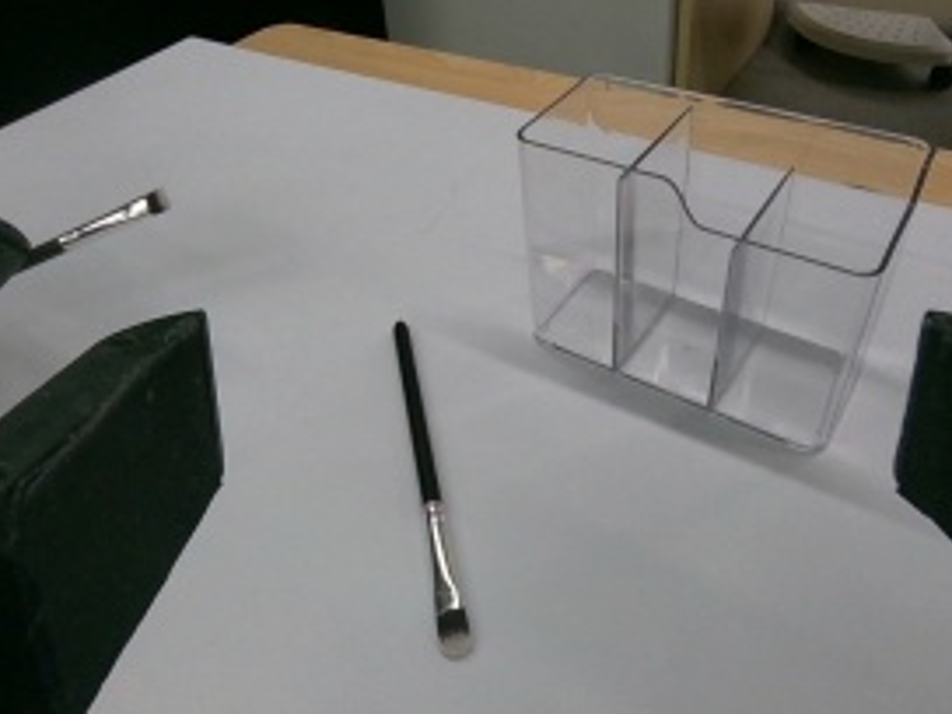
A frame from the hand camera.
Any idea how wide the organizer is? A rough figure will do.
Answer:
13 cm
